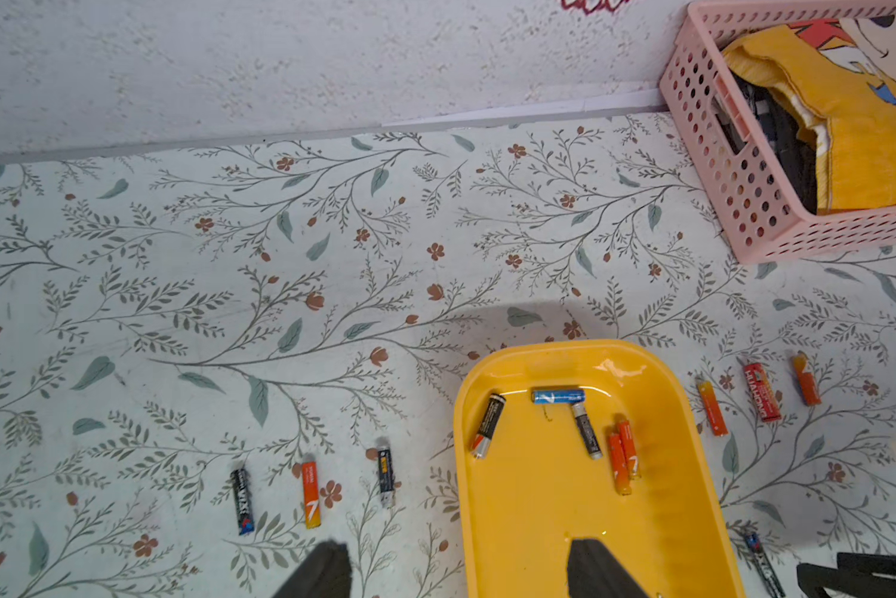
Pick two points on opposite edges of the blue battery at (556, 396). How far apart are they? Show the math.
True size ≈ 4.3 cm
Opposite edges: (532, 396), (584, 396)
Apparent size = 584 - 532 = 52 px
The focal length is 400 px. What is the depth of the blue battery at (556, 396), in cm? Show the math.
Depth = focal length * true size / apparent size = 400 * 4.3 / 52 = 33.1 cm
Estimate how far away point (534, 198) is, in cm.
39.9
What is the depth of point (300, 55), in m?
0.36
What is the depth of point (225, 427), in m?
0.31
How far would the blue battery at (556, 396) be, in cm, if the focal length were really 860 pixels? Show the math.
Depth = focal length * true size / apparent size = 860 * 4.3 / 52 = 71.1 cm
